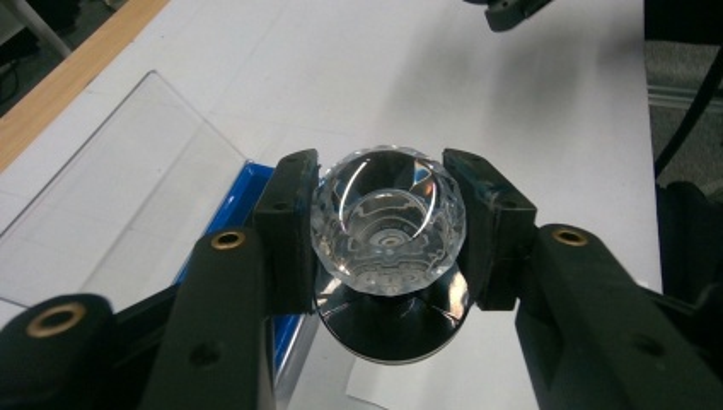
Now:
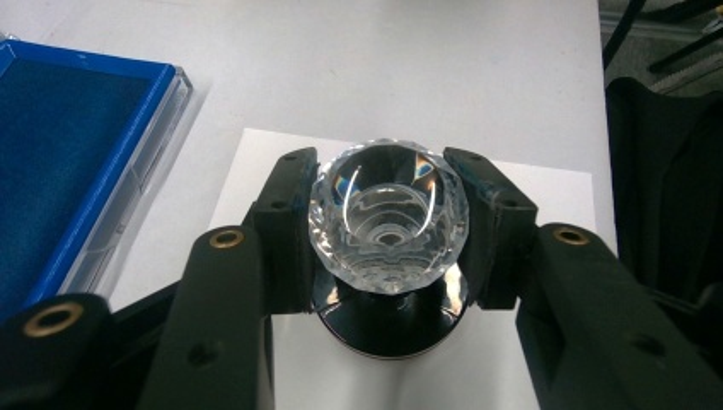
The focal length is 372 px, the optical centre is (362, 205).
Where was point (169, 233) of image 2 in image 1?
hidden
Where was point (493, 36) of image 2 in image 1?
[569, 169]
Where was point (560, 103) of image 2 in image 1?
[621, 224]
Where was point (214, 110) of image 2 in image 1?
hidden
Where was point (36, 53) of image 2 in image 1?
[265, 172]
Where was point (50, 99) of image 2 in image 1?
hidden
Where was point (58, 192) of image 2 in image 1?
hidden
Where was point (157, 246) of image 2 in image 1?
hidden
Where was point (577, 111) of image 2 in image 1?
[634, 231]
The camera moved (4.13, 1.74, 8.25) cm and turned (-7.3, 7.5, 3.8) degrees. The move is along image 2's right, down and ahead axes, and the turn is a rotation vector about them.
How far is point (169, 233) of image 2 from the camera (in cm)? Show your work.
In image 1: hidden, so can't triangulate
Estimated depth: about 14.5 cm
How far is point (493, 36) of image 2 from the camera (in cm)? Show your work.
In image 1: (569, 169)
Lens distortion: small
Corrected for the turn = (569, 169) rotated by (7.3, -7.5, -3.8) degrees = (509, 112)
Shift in y = 112 - 36 = 76 px
Pixels from centre = 112 - 205 = -93 px
Depth = (focal length * move down - pixels from centre * move ahead) / shift = (372 * 1.74 - (-93) * 8.25) / 76 = (647.28 - (-767.25)) / 76 = 1414.53 / 76 = 18.6 cm
